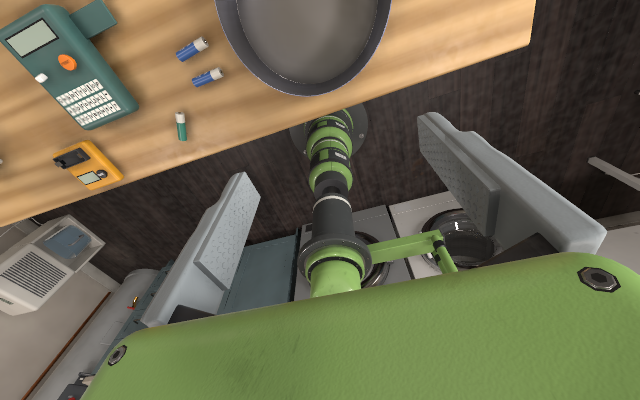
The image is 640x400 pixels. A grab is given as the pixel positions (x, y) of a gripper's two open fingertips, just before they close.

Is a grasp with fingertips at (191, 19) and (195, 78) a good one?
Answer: No

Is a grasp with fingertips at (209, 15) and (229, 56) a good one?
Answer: No

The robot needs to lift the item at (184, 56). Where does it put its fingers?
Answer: [[182, 35], [201, 62]]

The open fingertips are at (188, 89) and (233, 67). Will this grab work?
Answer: Yes

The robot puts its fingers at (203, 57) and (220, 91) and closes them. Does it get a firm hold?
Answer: Yes

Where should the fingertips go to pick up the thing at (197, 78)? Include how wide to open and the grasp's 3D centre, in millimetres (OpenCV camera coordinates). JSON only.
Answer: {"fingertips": [[201, 64], [215, 89]], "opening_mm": 38, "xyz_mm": [-179, -198, 379]}

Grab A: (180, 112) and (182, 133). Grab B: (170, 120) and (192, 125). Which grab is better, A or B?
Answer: B

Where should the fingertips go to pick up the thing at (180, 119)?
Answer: [[170, 123], [193, 128]]

